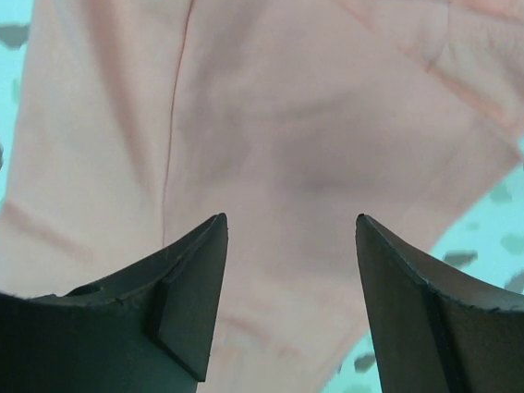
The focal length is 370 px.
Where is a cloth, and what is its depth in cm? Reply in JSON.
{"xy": [291, 92], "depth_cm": 18.3}
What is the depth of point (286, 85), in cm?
18.2
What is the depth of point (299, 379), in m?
0.247
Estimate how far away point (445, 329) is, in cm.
6.1
